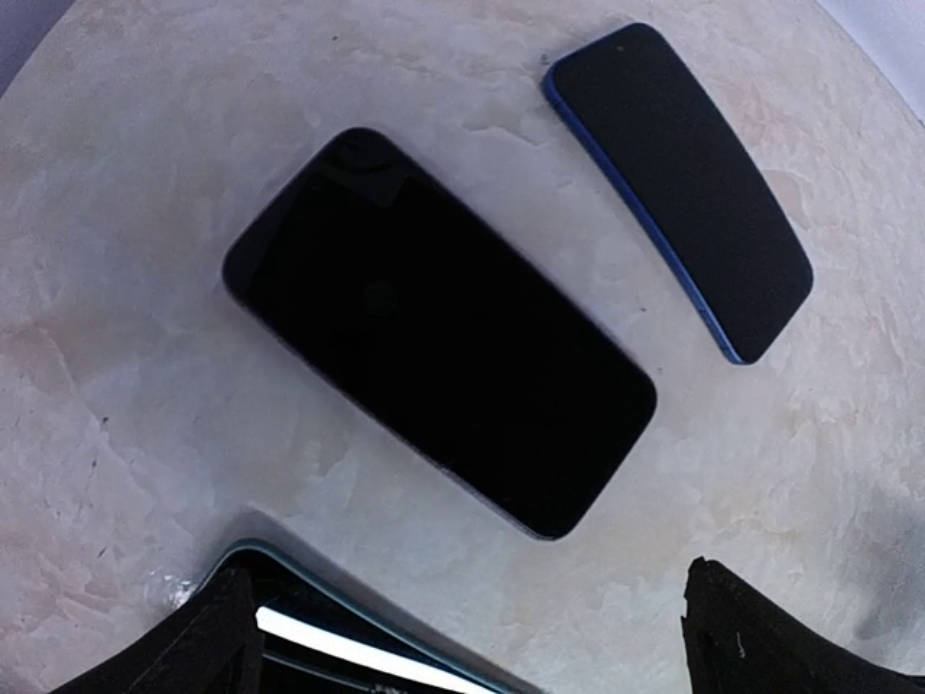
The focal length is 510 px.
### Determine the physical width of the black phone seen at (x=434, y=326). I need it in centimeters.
~7.0 centimetres

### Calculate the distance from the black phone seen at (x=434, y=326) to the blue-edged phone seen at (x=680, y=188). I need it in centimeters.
~11.4 centimetres

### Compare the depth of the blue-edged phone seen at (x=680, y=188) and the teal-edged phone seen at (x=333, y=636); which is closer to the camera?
the teal-edged phone

